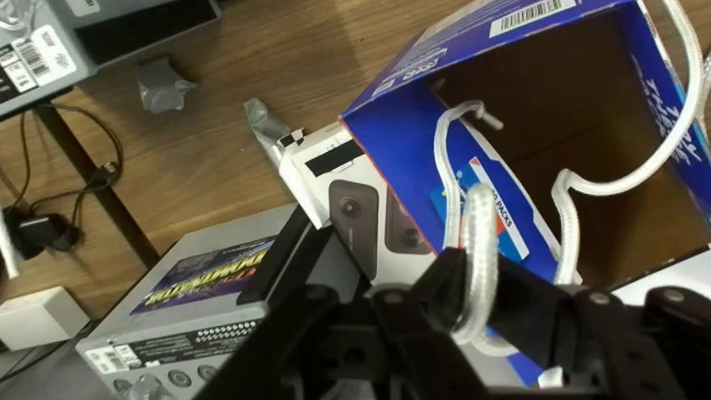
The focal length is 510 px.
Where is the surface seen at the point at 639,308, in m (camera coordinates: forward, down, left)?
(0.118, 0.026, -0.067)

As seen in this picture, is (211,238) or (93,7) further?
(211,238)

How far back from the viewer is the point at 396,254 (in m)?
0.544

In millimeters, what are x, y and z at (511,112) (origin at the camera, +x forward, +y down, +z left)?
(497, -86, -154)

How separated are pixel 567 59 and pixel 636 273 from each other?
7.97 inches

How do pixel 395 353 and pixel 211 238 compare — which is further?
pixel 211 238

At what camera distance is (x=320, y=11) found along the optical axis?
0.499m

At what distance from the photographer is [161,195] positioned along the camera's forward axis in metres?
0.663

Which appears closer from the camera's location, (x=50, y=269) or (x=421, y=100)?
(x=421, y=100)

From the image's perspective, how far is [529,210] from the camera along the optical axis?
0.363 meters

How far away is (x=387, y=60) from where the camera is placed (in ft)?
1.661

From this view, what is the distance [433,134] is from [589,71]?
0.222m

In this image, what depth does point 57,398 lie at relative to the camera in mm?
782

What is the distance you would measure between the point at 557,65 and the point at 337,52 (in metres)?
0.212

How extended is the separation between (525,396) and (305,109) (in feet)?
1.602

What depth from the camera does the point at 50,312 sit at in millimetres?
774

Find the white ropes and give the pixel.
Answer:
(481, 247)

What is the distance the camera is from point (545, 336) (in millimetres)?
105
